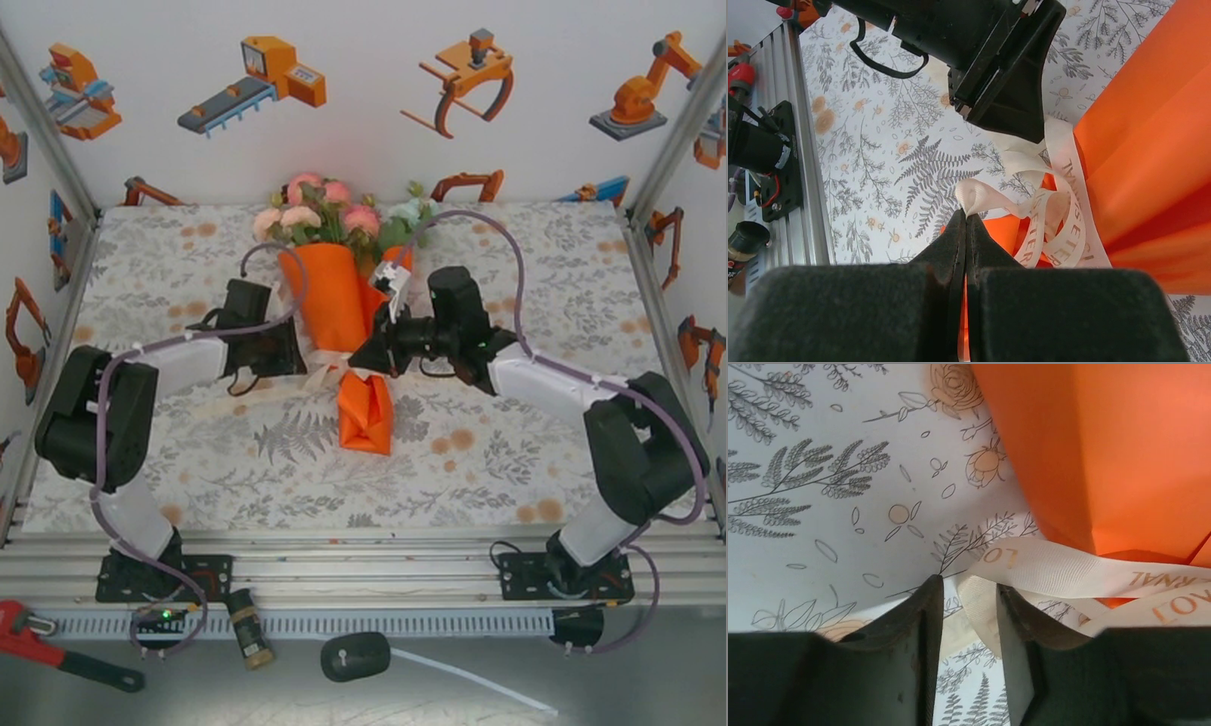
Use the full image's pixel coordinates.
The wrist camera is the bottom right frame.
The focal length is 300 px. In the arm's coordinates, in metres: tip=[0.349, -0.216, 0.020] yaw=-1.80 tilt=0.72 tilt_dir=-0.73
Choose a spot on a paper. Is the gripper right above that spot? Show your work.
Paper: pixel (1105, 448)
Spot straight below the gripper: (969, 582)
Gap right in the picture ≈ 0.019 m
Gap up in the picture ≈ 0.062 m
Picture right, in the arm's axes = (cos(yaw), sin(yaw)) = (cos(-1.80), sin(-1.80)) = (-0.227, -0.974)
Picture up, in the arm's axes = (-sin(yaw), cos(yaw)) = (0.974, -0.227)
Move = gap right × picture right + gap up × picture up = 0.019 × (-0.227, -0.974) + 0.062 × (0.974, -0.227) = (0.056, -0.033) m
Target = tip + move = (0.349, -0.216) + (0.056, -0.033) = (0.405, -0.249) m
Distance to move = √(0.056² + (-0.033)²) = 0.065 m
Lined up (within 0.02 m)? 0.065 ≥ 0.02, so no
